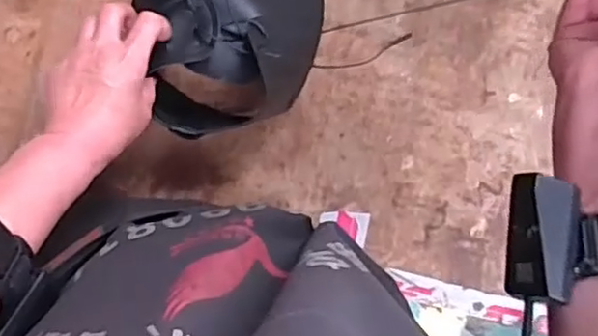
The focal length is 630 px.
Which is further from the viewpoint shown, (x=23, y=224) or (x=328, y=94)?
(x=328, y=94)

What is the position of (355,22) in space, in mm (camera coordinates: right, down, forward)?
(53, -144, 624)

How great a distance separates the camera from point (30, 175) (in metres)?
0.38

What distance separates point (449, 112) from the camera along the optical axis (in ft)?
2.17

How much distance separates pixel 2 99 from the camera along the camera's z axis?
0.54 m

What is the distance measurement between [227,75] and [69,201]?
19.3cm

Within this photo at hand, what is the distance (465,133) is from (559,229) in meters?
0.28

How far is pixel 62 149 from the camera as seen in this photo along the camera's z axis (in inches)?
16.12

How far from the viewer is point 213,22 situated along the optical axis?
20.58 inches

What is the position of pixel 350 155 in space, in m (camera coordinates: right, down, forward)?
(0.046, -0.013, 0.627)

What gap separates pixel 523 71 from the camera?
680 mm

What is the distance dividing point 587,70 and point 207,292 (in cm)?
31.3

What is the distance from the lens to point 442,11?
0.65m

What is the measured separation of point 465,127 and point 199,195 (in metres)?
0.27

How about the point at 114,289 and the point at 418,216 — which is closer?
the point at 114,289

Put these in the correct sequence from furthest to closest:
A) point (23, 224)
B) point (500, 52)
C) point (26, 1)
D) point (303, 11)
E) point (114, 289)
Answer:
point (500, 52), point (303, 11), point (26, 1), point (23, 224), point (114, 289)

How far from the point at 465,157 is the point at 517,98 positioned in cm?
8.3

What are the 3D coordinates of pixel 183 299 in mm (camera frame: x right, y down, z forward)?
(-52, 57, 281)

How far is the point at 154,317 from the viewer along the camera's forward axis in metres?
0.27

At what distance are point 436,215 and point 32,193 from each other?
406mm

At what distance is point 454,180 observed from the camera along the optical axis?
65.6 cm

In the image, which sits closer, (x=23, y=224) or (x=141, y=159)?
(x=23, y=224)

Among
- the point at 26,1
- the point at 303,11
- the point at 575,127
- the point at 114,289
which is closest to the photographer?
the point at 114,289
